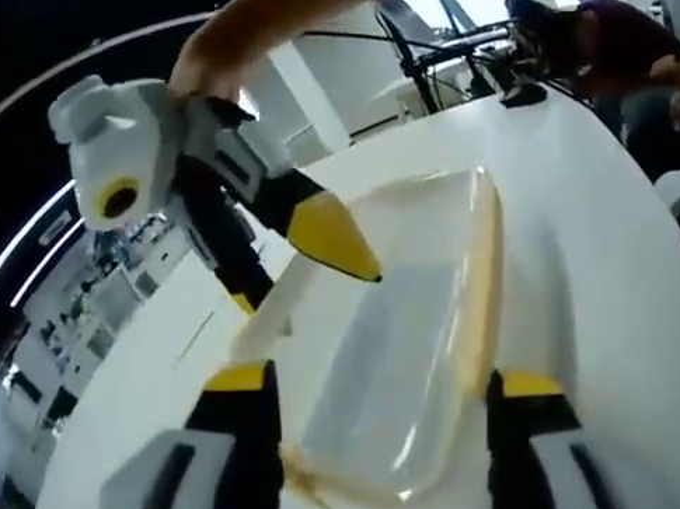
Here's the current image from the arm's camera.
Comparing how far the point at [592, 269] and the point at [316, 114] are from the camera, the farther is the point at [316, 114].
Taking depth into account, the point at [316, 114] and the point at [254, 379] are 453 cm apart.
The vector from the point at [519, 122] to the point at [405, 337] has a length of 39 cm.
